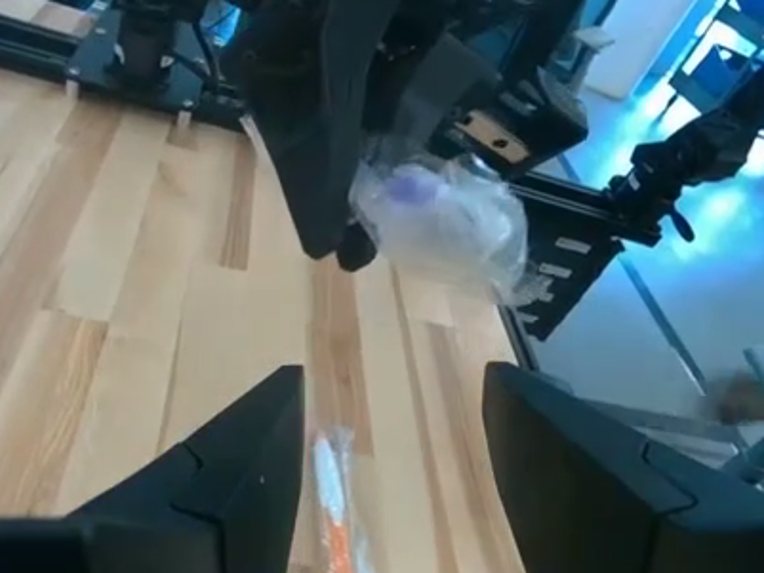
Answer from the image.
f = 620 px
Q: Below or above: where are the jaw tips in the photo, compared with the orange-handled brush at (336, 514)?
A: The jaw tips appear above the orange-handled brush at (336, 514) in the photo.
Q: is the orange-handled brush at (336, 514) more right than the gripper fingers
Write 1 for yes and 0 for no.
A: 0
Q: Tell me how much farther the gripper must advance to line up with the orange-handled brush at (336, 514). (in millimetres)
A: Looks like 186 millimetres.
